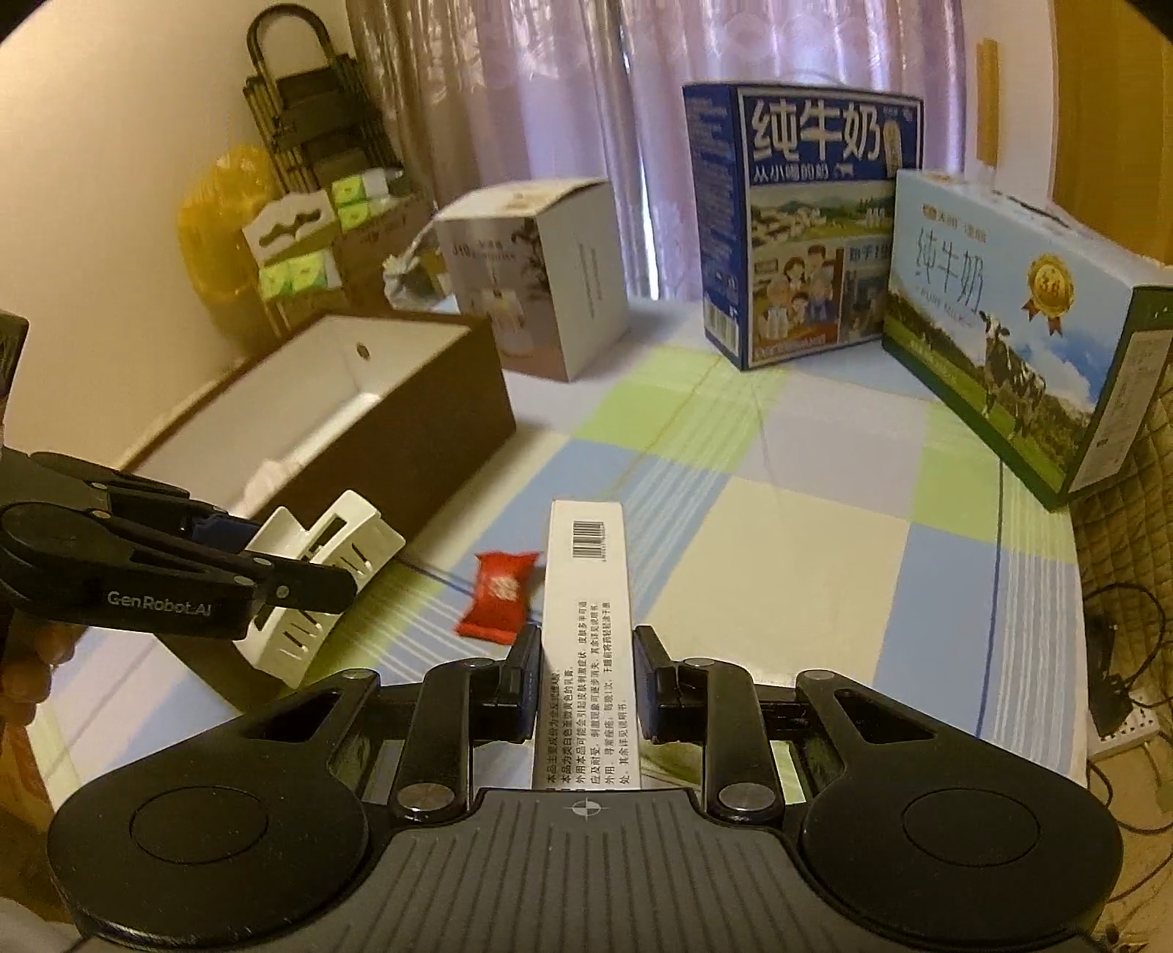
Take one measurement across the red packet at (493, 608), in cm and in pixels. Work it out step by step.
Actual span ≈ 5.8 cm
Endpoints: (486, 639), (506, 553)
Apparent span = √((506 − 486)² + (639 − 553)²) = 88 px
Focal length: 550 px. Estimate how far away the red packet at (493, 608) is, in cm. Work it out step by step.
Depth = focal length × actual span / apparent span = 550 × 5.8 / 88 = 36.2 cm
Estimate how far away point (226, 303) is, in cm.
131.7
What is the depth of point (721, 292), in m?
0.493
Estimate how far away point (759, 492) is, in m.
0.395
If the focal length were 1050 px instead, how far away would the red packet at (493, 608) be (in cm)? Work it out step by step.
Depth = focal length × actual span / apparent span = 1050 × 5.8 / 88 = 69.2 cm
